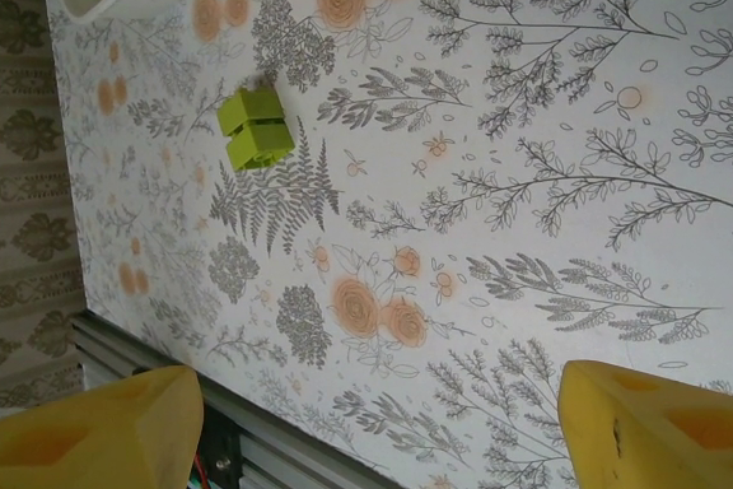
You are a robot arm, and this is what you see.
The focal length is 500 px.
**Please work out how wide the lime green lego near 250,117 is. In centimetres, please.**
3.9

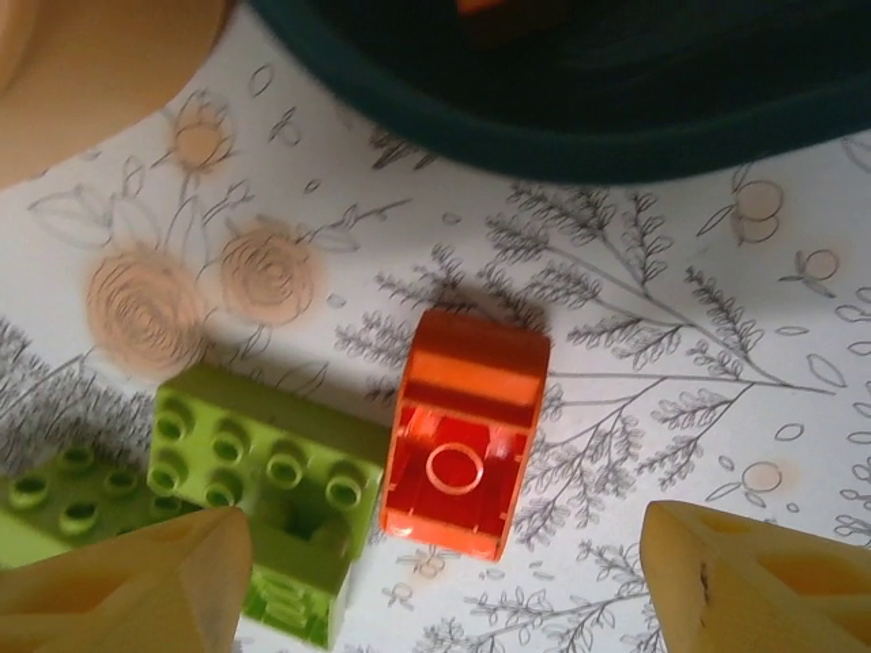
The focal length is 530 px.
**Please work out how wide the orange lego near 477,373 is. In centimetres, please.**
3.1

